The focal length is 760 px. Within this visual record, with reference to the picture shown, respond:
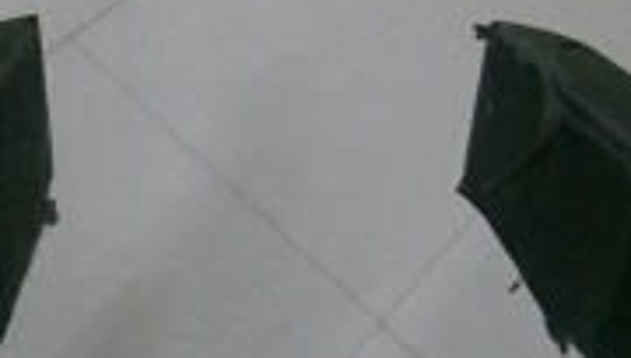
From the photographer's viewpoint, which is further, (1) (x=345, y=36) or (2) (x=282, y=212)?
(1) (x=345, y=36)

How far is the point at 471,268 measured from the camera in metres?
0.163

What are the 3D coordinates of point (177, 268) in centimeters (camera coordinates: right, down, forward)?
(-2.8, 1.8, 14.9)

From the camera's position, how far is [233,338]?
0.146m

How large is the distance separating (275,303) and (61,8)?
8.5 cm

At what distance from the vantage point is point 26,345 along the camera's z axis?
13.6cm

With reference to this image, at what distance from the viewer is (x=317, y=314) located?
151 millimetres

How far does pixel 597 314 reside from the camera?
0.088m

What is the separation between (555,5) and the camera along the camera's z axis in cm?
20.2

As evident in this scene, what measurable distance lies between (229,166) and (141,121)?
0.022 meters

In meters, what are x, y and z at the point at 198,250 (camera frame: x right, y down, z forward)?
(-0.024, 0.014, 0.152)

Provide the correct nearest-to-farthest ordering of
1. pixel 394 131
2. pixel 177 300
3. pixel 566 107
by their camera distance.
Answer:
pixel 566 107, pixel 177 300, pixel 394 131

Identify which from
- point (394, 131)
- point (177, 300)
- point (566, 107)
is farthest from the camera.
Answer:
point (394, 131)

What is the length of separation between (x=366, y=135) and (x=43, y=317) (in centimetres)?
7.9

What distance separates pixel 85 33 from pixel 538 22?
112mm

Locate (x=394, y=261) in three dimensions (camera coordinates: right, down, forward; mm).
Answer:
(15, 17, 160)

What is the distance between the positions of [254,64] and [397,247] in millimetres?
53

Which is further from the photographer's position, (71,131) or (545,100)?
(71,131)

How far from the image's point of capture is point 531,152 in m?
0.099

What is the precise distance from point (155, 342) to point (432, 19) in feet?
0.343

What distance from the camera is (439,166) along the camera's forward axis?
17.3 centimetres

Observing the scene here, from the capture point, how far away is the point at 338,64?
180 millimetres

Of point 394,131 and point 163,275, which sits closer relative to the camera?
point 163,275
